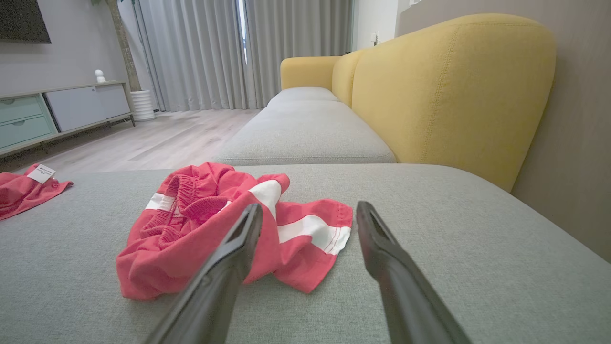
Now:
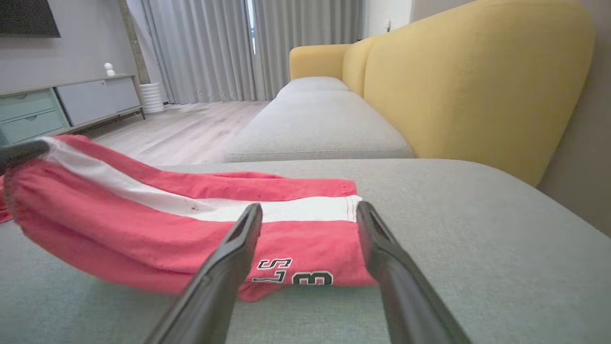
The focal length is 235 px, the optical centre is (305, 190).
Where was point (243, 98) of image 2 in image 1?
[234, 107]
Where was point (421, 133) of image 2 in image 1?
[403, 140]
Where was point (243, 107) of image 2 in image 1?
[234, 115]
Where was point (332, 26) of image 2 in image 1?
[322, 38]
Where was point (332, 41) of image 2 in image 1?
[322, 53]
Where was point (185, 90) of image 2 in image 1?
[176, 98]
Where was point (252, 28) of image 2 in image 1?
[244, 39]
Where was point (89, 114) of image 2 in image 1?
[77, 120]
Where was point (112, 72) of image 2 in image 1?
[103, 79]
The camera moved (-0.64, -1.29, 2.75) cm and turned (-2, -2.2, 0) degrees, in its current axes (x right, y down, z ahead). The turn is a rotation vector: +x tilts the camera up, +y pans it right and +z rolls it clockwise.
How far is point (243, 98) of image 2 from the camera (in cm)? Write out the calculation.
In image 1: (234, 107)
Lens distortion: small
Corrected for the turn = (234, 107) rotated by (2, 2.2, 0) degrees = (243, 99)
Disparity in y = 99 - 98 = 1 px, too small to triangulate
Depth by eye ~ 362.4 cm
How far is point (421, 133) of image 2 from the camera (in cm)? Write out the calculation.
In image 1: (403, 140)
Lens distortion: small
Corrected for the turn = (403, 140) rotated by (2, 2.2, 0) degrees = (415, 130)
Disparity in x = 415 - 421 = -6 px, too small to triangulate
Depth by eye ~ 66.2 cm
